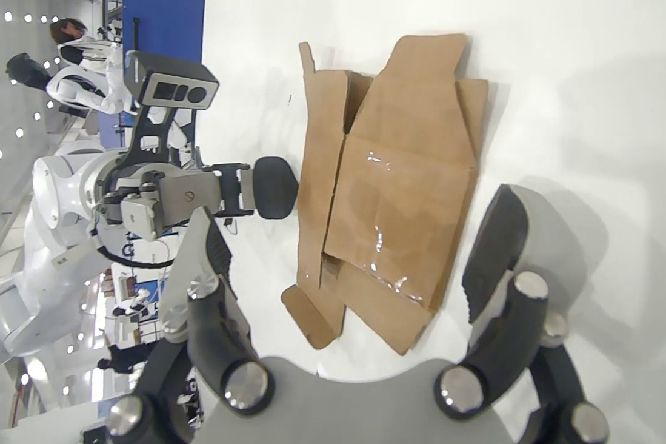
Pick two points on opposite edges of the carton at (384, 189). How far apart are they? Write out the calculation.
Real size ≈ 16.1 cm
Edge pixels: (375, 331), (395, 47)
Size in the image = √((395 − 375)² + (331 − 47)²) = 285 px
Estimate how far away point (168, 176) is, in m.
0.23
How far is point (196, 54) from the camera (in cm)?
131.0
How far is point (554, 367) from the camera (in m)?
0.07
